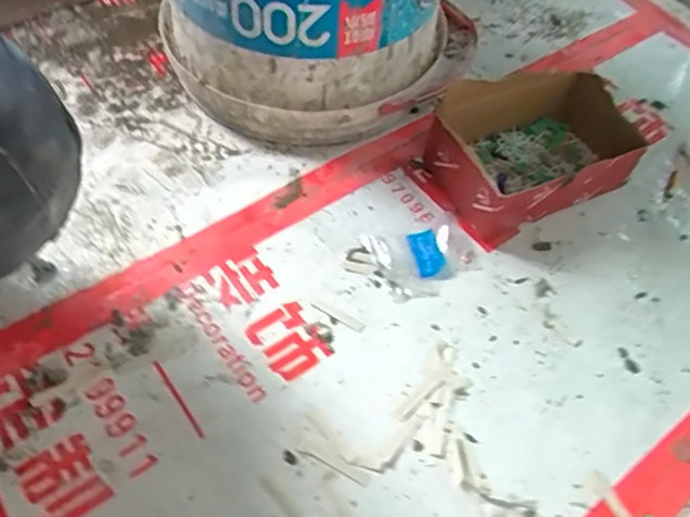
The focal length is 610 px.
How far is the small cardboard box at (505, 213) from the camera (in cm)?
61.6
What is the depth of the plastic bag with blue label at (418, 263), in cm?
57.4
